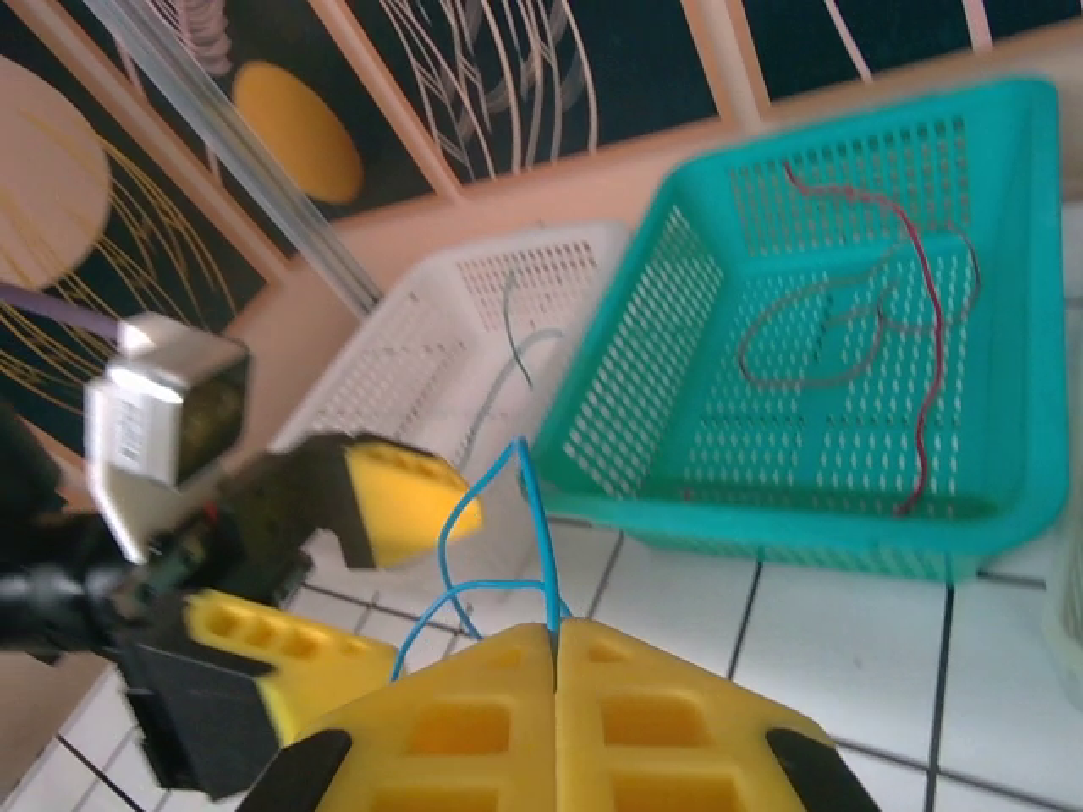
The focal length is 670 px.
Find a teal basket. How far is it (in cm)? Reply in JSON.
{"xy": [670, 449], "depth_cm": 48.6}
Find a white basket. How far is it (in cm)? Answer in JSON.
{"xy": [412, 379], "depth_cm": 67.5}
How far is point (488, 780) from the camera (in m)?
0.057
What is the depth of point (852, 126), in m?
0.476
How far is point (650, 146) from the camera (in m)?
0.611
